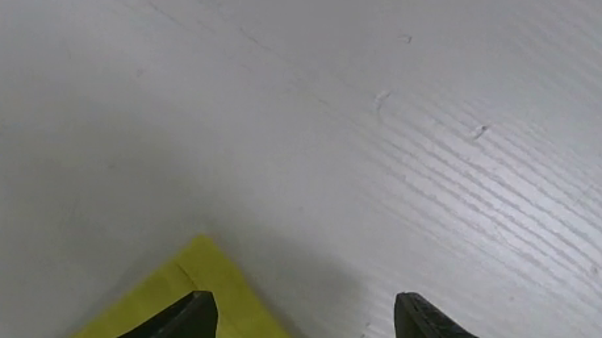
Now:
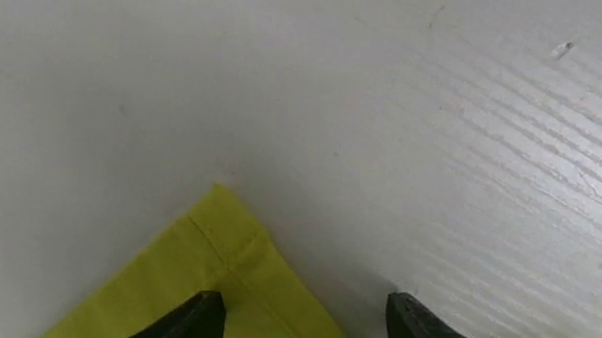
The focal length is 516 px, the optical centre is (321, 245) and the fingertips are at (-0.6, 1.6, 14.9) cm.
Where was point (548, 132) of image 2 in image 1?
[470, 194]
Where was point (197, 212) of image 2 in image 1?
[183, 258]
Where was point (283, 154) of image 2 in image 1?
[257, 209]
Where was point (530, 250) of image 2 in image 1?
[458, 287]
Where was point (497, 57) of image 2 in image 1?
[430, 135]
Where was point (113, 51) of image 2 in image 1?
[107, 117]
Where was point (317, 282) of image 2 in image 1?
[286, 319]
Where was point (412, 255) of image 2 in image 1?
[366, 294]
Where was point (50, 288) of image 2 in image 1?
[30, 330]
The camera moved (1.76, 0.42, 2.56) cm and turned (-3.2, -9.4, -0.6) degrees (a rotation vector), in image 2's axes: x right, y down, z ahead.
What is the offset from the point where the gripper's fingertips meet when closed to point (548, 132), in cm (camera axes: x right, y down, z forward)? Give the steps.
Same point in image 1: (470, 194)
Lens distortion: small
Without the rotation = (470, 194) rotated by (3.2, 9.4, 0.6) degrees = (569, 163)
Disparity in y = 163 - 132 = 31 px
Pixels from centre = 163 - 245 = -82 px
Depth = (focal length · move down - pixels from centre · move ahead) / disparity = (516 · 0.42 - (-82) · 2.56) / 31 = (216.72 - (-209.92)) / 31 = 426.64 / 31 = 13.8 cm
Right of the camera = (x - centre x) · depth / focal length = (548 - 321) · 13.8 / 516 = 6.1 cm
Down from the camera = (y - centre y) · depth / focal length = (132 - 245) · 13.8 / 516 = -3.0 cm
From the fingertips = (right, down, depth) - fingertips = (6.1, -3.0, 13.8) - (-0.6, 1.6, 14.9) = (6.7, -4.6, -1.1) cm
Is that point where the fingertips would close? no
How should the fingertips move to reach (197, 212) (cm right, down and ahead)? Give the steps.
Same point in image 1: (183, 258)
Lens distortion: small
Without the rotation = (183, 258) rotated by (3.2, 9.4, 0.6) degrees = (271, 228)
Disparity in x = 271 - 197 = 74 px
Pixels from centre = 271 - 321 = -50 px
Depth = (focal length · move right - pixels from centre · move ahead) / disparity = (516 · 1.76 - (-50) · 2.56) / 74 = (908.16 - (-128)) / 74 = 1036.16 / 74 = 14.0 cm
Right of the camera = (x - centre x) · depth / focal length = (197 - 321) · 14.0 / 516 = -3.4 cm
Down from the camera = (y - centre y) · depth / focal length = (212 - 245) · 14.0 / 516 = -0.9 cm
From the fingertips = (right, down, depth) - fingertips = (-3.4, -0.9, 14.0) - (-0.6, 1.6, 14.9) = (-2.8, -2.5, -0.9) cm
Is that point where the fingertips would close? no
